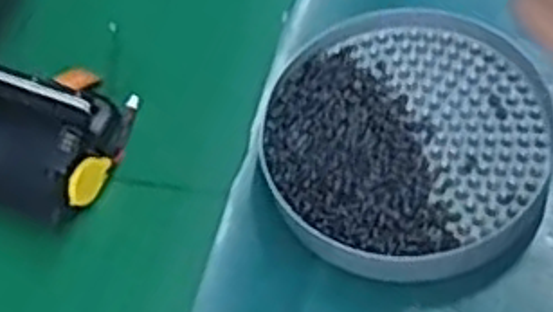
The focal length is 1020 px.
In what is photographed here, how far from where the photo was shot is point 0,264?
0.414 metres

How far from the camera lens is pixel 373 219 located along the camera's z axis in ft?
1.231

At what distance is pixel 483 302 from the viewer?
366 mm

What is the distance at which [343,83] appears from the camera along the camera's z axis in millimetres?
412

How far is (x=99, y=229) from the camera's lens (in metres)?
0.418

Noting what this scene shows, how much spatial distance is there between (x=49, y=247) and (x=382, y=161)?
139mm

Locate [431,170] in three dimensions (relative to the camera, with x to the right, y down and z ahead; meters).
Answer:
(0.060, 0.006, 0.390)

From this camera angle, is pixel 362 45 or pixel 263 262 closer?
pixel 263 262

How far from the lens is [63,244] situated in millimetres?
415

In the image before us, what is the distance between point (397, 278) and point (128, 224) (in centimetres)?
11.4

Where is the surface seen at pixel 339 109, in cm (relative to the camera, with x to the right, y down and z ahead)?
(2.5, -1.9, 40.2)

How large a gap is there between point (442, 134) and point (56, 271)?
0.532 ft

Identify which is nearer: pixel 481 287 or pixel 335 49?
pixel 481 287

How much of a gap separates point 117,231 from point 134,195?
1.9cm

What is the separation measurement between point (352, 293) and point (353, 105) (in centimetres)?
7.6

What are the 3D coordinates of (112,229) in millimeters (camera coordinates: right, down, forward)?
(-66, 30, 418)

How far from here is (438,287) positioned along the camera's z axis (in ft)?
1.223

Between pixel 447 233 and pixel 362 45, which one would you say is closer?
pixel 447 233

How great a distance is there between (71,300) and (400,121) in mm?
147

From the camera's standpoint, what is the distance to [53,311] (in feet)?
1.319

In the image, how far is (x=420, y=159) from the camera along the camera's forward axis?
39.3cm
